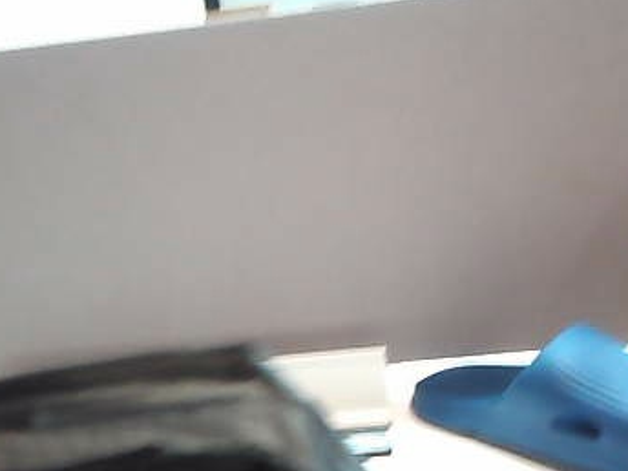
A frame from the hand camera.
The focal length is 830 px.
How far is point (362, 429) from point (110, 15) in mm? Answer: A straight line from point (362, 429) to point (110, 15) would be 1887 mm long.
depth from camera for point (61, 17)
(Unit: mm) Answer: In camera coordinates, point (61, 17) has a depth of 2231 mm.
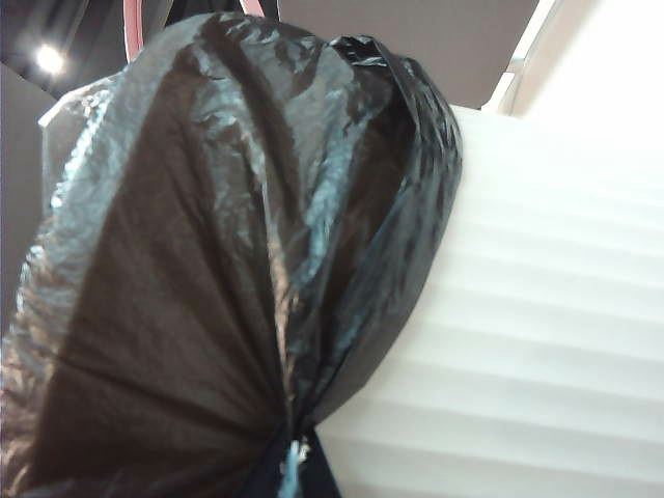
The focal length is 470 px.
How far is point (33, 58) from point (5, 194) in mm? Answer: A straight line from point (33, 58) to point (5, 194) would be 800 mm long.
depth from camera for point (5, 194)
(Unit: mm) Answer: In camera coordinates, point (5, 194) has a depth of 2255 mm.
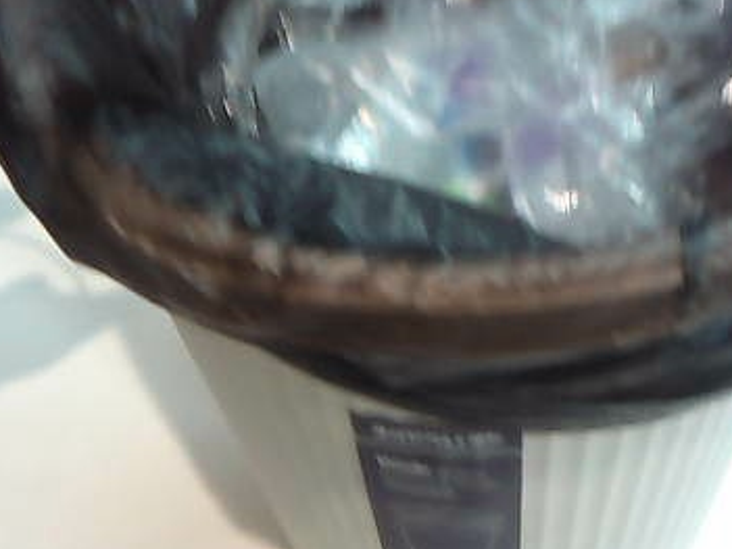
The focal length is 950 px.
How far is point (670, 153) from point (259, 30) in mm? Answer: A straight line from point (670, 153) to point (259, 30) would be 132 mm long.
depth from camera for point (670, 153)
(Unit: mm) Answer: In camera coordinates, point (670, 153) has a depth of 215 mm.
